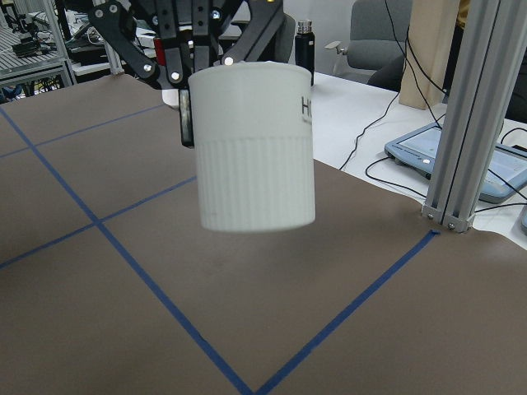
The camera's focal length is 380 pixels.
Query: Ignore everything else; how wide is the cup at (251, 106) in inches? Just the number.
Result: 3.1
